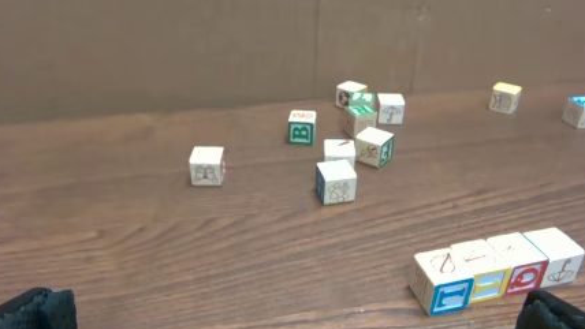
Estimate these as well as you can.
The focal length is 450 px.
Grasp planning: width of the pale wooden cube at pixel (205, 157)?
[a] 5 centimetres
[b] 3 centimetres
[b]
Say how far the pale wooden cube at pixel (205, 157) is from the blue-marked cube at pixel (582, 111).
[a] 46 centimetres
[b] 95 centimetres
[a]
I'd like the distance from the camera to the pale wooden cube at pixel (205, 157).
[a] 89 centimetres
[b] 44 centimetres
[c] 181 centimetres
[b]
